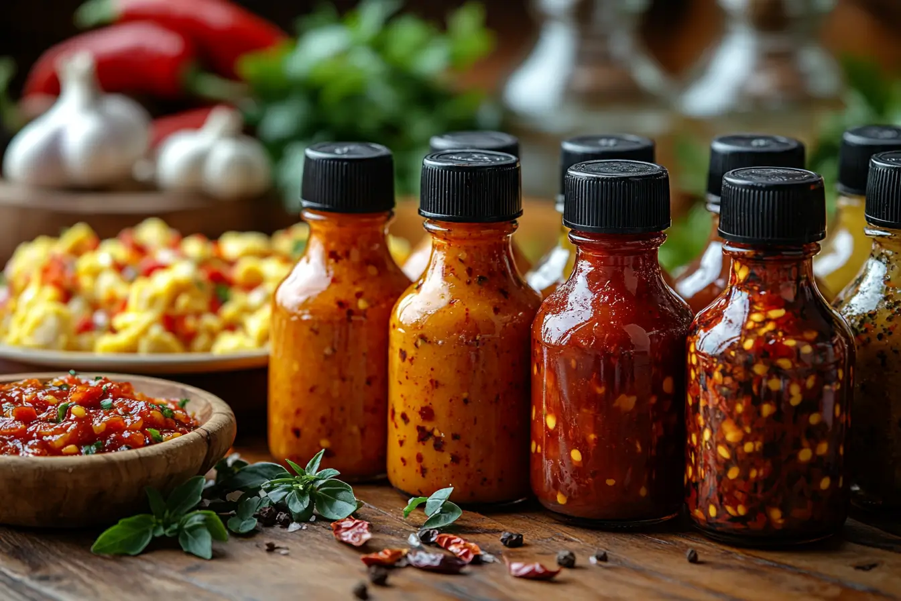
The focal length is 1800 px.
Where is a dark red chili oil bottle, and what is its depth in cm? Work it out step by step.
Position in the image: (769, 373)
Opposite edges: (766, 543), (774, 168)
Apparent size = √((774 − 766)² + (543 − 168)²) = 375 px
Physical size ≈ 12.0 cm
Depth = focal length × physical size / apparent size = 1800 × 12.0 / 375 = 57.6 cm
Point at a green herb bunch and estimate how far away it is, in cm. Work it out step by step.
Position in the image: (167, 524)
Opposite edges: (91, 548), (215, 514)
Apparent size = √((215 − 91)² + (548 − 514)²) = 129 px
Physical size ≈ 4.2 cm
Depth = focal length × physical size / apparent size = 1800 × 4.2 / 129 = 58.6 cm
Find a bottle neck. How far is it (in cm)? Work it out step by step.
Position in the image: (771, 267)
Opposite edges: (732, 265), (812, 269)
Apparent size = √((812 − 732)² + (269 − 265)²) = 80 px
Physical size ≈ 2.6 cm
Depth = focal length × physical size / apparent size = 1800 × 2.6 / 80 = 58.5 cm
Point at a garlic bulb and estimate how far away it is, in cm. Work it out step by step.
Position in the image: (214, 159)
Opposite edges: (157, 157), (270, 163)
Apparent size = √((270 − 157)² + (163 − 157)²) = 113 px
Physical size ≈ 6.4 cm
Depth = focal length × physical size / apparent size = 1800 × 6.4 / 113 = 101.9 cm
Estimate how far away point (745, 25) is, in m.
1.094
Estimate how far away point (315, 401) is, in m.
0.652
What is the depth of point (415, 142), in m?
1.090
